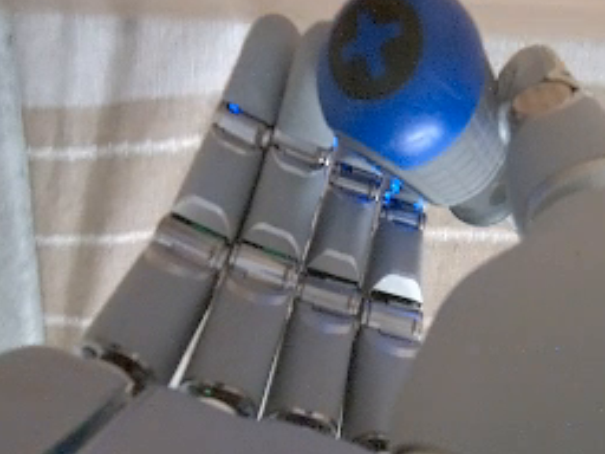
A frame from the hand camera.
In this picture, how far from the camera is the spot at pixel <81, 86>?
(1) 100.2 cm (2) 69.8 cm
(2)
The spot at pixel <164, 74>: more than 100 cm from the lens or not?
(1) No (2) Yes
(1)
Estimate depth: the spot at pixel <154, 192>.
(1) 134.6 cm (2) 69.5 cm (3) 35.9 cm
(2)
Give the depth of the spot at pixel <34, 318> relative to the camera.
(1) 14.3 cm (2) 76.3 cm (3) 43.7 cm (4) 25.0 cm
(2)
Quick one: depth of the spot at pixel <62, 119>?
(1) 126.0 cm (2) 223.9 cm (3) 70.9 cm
(3)
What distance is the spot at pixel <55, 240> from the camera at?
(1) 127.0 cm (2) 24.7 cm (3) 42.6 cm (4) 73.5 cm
(4)
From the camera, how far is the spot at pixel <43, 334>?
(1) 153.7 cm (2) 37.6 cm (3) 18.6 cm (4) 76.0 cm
(4)
